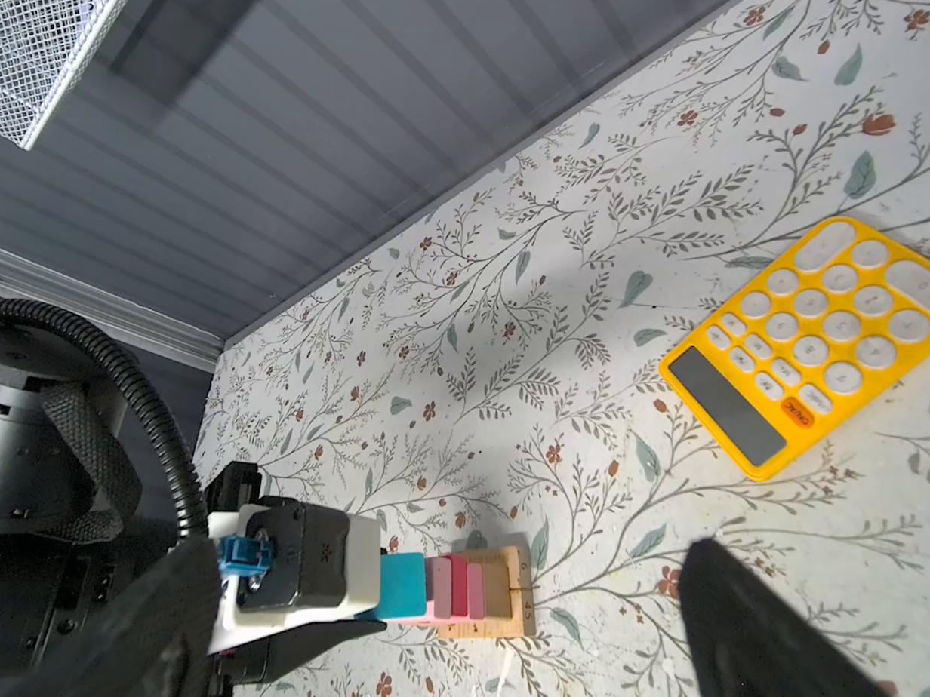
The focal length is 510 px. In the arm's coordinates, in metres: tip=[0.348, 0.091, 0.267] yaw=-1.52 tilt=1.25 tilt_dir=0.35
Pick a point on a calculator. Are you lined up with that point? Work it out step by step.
Calculator: pixel (846, 313)
Where the gripper would land, going straight down: (792, 645)
Offset right in the image ~ 0.084 m
Offset up in the image ~ 0.136 m
Image right, in the arm's axes = (cos(yaw), sin(yaw)) = (cos(-1.52), sin(-1.52)) = (0.051, -0.999)
Image up, in the arm's axes = (-sin(yaw), cos(yaw)) = (0.999, 0.051)
Move = offset right * image right + offset up * image up = 0.084 * (0.051, -0.999) + 0.136 * (0.999, 0.051) = (0.140, -0.077) m
Target = tip + move = (0.348, 0.091) + (0.140, -0.077) = (0.488, 0.014) m
Distance to move = sqrt(0.140**2 + (-0.077)**2) = 0.160 m
Lined up (within 0.02 m)? 0.160 >= 0.02, so no
